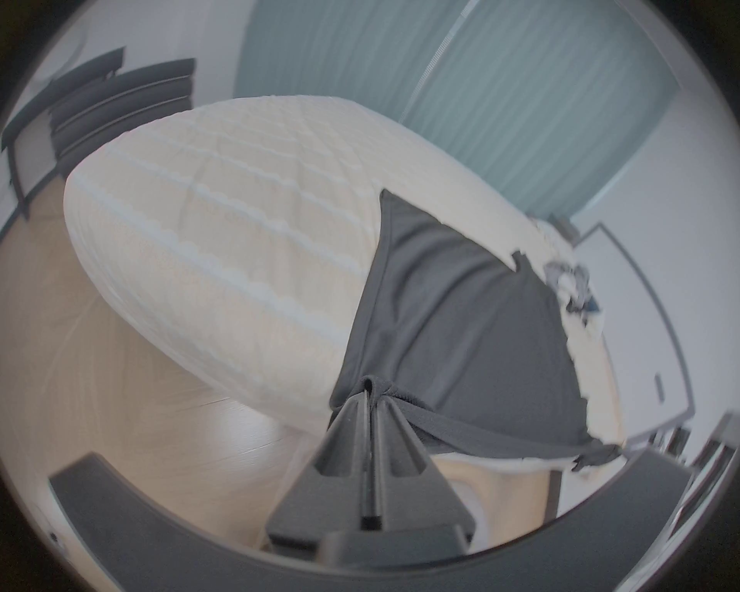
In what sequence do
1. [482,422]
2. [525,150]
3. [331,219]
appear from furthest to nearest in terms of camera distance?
1. [525,150]
2. [331,219]
3. [482,422]

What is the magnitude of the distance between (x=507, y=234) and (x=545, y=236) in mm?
900

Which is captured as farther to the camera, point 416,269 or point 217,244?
point 416,269

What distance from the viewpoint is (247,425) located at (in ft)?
1.271

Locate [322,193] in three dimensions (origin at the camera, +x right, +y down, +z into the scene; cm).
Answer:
(-6.6, -14.3, 25.7)

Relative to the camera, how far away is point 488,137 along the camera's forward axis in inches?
43.36

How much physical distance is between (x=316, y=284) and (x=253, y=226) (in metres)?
0.092

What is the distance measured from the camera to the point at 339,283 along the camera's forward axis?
0.195 metres

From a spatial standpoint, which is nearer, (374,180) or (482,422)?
(482,422)

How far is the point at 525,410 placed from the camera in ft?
0.682

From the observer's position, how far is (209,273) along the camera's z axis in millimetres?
141

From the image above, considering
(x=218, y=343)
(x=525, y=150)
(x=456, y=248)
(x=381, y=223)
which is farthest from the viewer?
(x=525, y=150)

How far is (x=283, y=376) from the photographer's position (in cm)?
14.7

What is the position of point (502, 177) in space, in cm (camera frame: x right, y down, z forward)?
(108.0, -96.6, 128.6)

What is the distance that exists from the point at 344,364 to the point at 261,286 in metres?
0.096

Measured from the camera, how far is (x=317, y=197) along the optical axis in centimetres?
24.8

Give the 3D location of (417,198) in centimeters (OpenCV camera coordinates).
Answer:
(9.9, -20.3, 38.4)

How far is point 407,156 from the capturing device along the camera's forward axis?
55.9 cm

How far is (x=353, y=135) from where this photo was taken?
1.537 feet

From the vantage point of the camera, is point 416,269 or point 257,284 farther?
point 416,269

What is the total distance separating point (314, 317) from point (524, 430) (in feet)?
0.986

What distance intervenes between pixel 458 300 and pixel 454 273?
0.049m

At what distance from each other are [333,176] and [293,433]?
1.837 ft
